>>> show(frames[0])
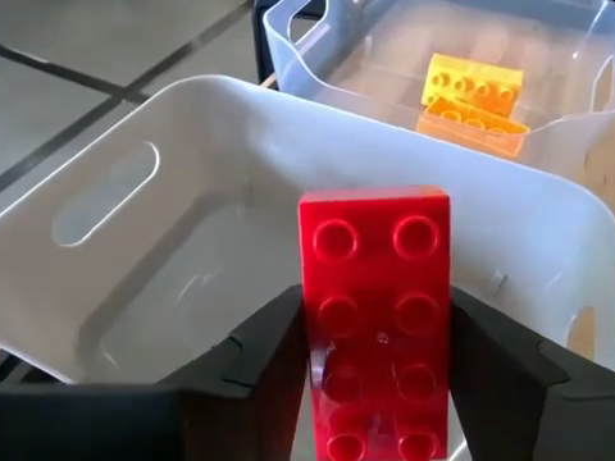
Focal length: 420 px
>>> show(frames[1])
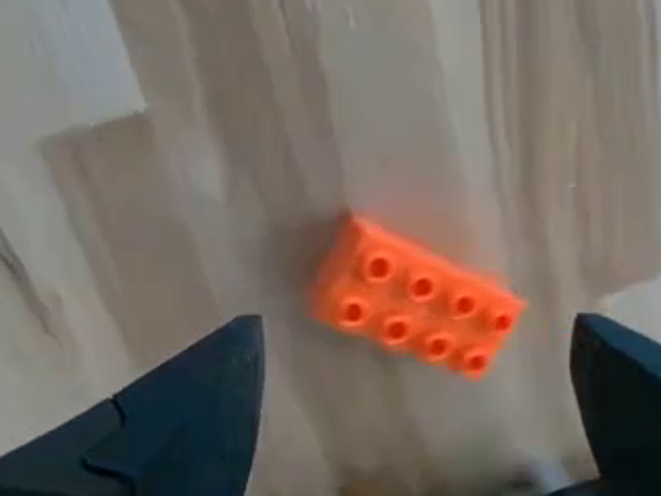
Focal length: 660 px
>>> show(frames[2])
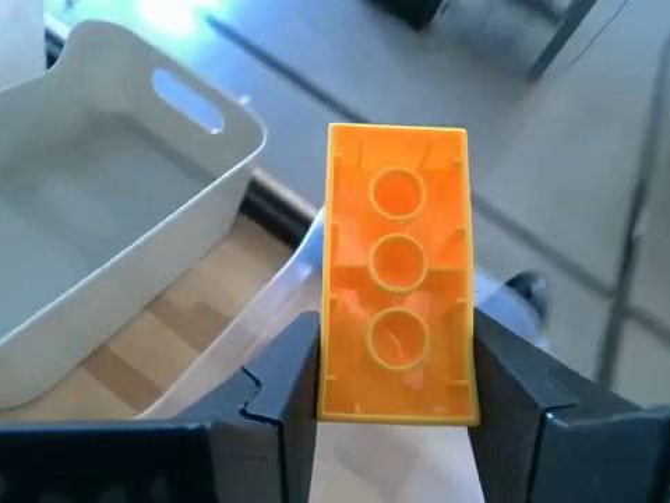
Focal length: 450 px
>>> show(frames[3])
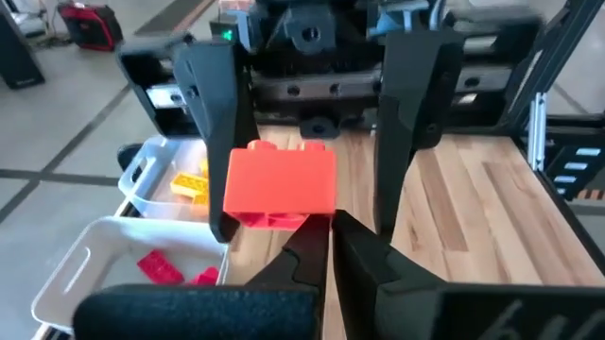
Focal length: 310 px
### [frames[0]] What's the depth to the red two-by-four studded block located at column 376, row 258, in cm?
The distance between the lens and the red two-by-four studded block located at column 376, row 258 is 8.7 centimetres.

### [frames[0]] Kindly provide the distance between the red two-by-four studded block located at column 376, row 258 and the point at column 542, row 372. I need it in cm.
The distance from the red two-by-four studded block located at column 376, row 258 to the point at column 542, row 372 is 3.8 centimetres.

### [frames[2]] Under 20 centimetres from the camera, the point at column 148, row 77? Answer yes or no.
no

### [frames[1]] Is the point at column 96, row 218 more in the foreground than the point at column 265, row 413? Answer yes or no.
yes

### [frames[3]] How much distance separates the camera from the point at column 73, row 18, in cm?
Looking through the camera, the point at column 73, row 18 is about 284.7 centimetres away.

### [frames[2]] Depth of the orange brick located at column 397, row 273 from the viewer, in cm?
The distance between the lens and the orange brick located at column 397, row 273 is 9.6 centimetres.

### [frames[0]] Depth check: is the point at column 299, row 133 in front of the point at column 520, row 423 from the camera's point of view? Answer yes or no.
no

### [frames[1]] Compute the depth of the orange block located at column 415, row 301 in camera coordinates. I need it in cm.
The camera depth at the orange block located at column 415, row 301 is 20.8 centimetres.

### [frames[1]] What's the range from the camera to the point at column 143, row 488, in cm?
In camera coordinates, the point at column 143, row 488 has a depth of 6.3 centimetres.

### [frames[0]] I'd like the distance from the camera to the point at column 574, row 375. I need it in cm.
The distance between the lens and the point at column 574, row 375 is 6.0 centimetres.

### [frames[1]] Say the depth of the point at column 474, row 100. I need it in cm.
In camera coordinates, the point at column 474, row 100 has a depth of 21.3 centimetres.

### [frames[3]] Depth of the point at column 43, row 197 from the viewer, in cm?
From where the picture was taken, the point at column 43, row 197 is about 164.9 centimetres away.

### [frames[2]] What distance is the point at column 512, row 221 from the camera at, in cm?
The distance between the camera and the point at column 512, row 221 comes out to 185.2 centimetres.

